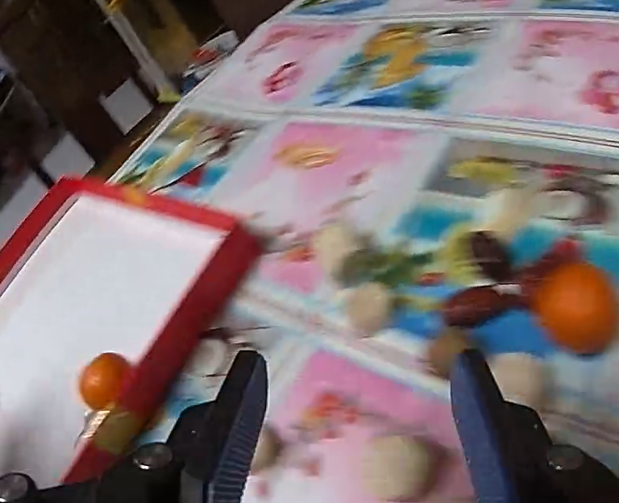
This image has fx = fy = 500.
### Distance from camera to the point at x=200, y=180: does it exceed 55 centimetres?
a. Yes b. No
b. No

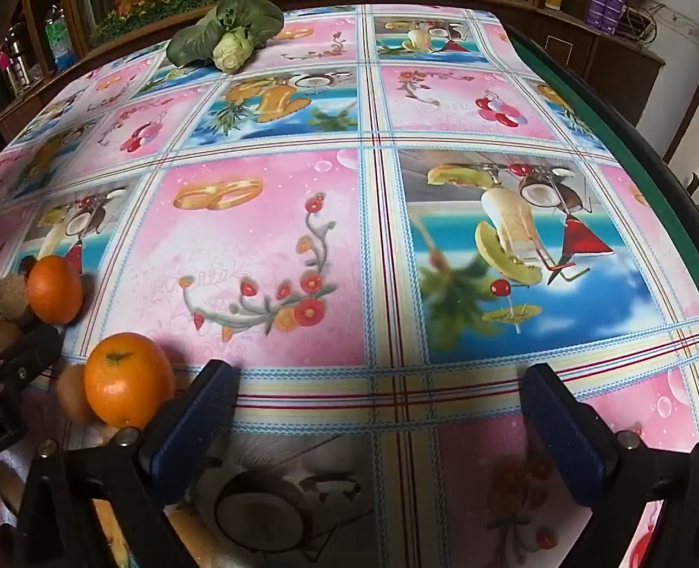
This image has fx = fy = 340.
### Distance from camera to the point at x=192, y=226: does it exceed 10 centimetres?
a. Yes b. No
a. Yes

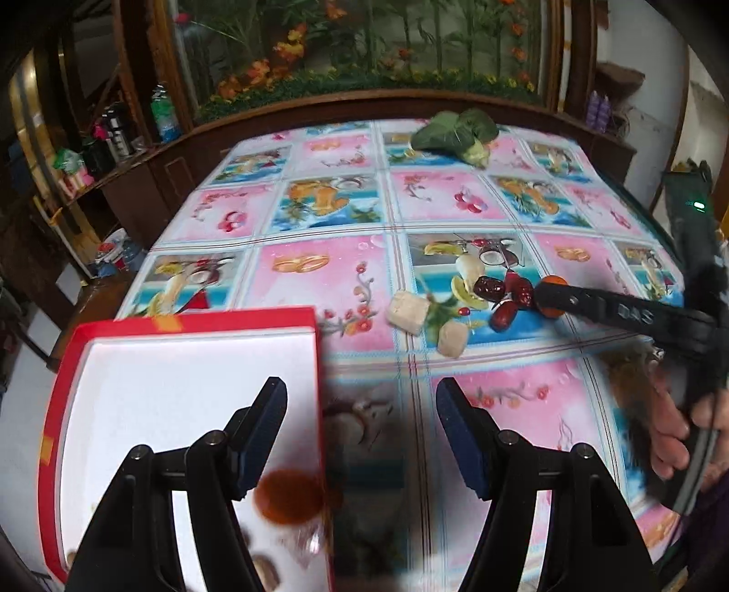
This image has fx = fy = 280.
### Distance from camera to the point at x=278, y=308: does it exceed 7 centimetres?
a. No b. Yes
b. Yes

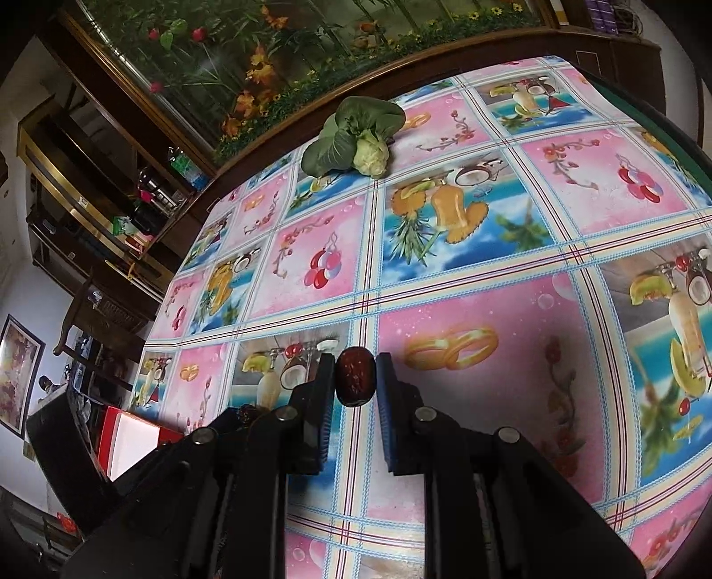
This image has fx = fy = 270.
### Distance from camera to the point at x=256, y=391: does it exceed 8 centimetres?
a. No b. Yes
b. Yes

